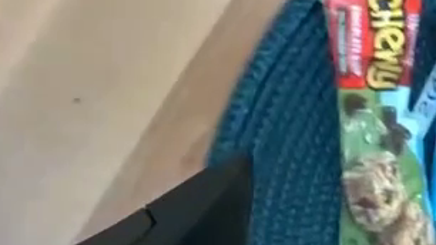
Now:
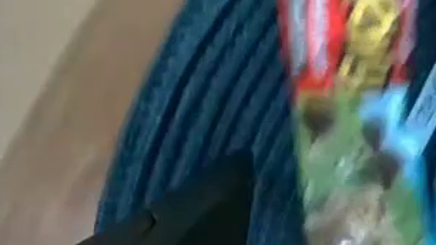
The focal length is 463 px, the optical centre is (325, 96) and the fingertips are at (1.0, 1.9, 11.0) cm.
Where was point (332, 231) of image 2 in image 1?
[359, 184]
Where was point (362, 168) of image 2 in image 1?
[381, 141]
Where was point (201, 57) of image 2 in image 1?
[274, 70]
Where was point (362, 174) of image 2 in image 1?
[381, 145]
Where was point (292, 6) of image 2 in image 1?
[336, 37]
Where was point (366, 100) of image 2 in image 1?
[385, 97]
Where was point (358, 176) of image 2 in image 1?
[378, 146]
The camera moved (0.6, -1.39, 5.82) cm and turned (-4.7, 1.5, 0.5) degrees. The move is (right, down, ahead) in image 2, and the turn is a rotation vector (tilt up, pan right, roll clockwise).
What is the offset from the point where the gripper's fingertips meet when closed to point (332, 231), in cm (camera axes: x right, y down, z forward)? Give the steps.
Same point in image 1: (359, 184)
Lens distortion: small
Corrected for the turn = (359, 184) rotated by (4.7, -1.5, -0.5) degrees = (347, 145)
Shift in y = 145 − 231 = -86 px
Pixels from centre = 145 − 96 = 49 px
Depth = (focal length × move down − pixels from centre × move ahead) / shift = (463 × (-1.39) − 49 × 5.82) / (-86) = (-643.57 − 285.18) / (-86) = -928.75 / (-86) = 10.8 cm
Right of the camera = (x − centre x) × depth / focal length = (332 − 325) × 10.8 / 463 = 0.2 cm
Down from the camera = (y − centre y) × depth / focal length = (231 − 96) × 10.8 / 463 = 3.1 cm
Offset = (right, down, depth) − fingertips = (0.2, 3.1, 10.8) − (1.0, 1.9, 11.0) = (-0.8, 1.2, -0.2) cm
Is that point where the fingertips would close? maybe
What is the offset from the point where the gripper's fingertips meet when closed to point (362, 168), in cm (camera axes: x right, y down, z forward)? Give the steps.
Same point in image 1: (381, 141)
Lens distortion: small
Corrected for the turn = (381, 141) rotated by (4.7, -1.5, -0.5) degrees = (369, 102)
Shift in y = 102 − 168 = -66 px
Pixels from centre = 102 − 96 = 6 px
Depth = (focal length × move down − pixels from centre × move ahead) / shift = (463 × (-1.39) − 6 × 5.82) / (-66) = (-643.57 − 34.92) / (-66) = -678.49 / (-66) = 10.3 cm
Right of the camera = (x − centre x) × depth / focal length = (362 − 325) × 10.3 / 463 = 0.8 cm
Down from the camera = (y − centre y) × depth / focal length = (168 − 96) × 10.3 / 463 = 1.6 cm
Offset = (right, down, depth) − fingertips = (0.8, 1.6, 10.3) − (1.0, 1.9, 11.0) = (-0.2, -0.3, -0.7) cm
Is that point where the fingertips would close? yes
